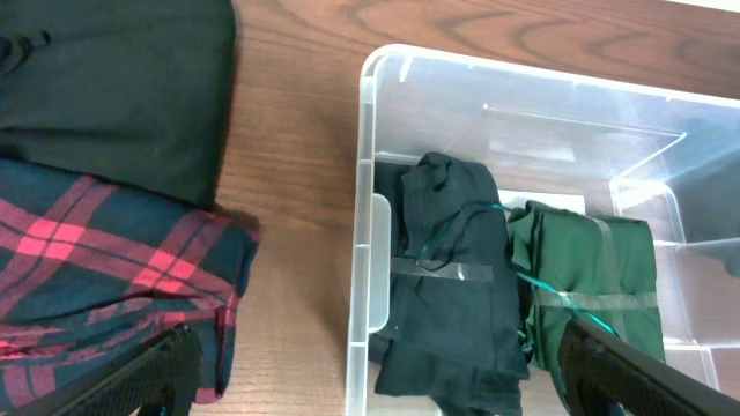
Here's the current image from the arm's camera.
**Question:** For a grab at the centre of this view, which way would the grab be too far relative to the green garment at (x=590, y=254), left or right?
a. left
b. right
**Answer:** a

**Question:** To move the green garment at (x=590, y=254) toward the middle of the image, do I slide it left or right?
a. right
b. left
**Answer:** b

